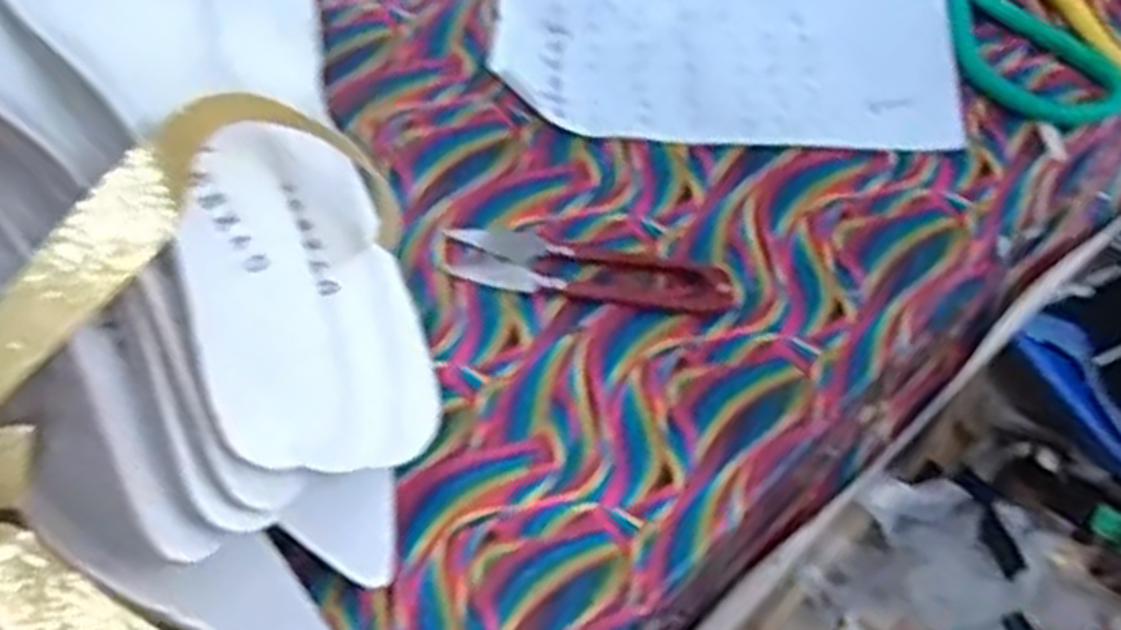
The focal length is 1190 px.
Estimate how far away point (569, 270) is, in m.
0.477
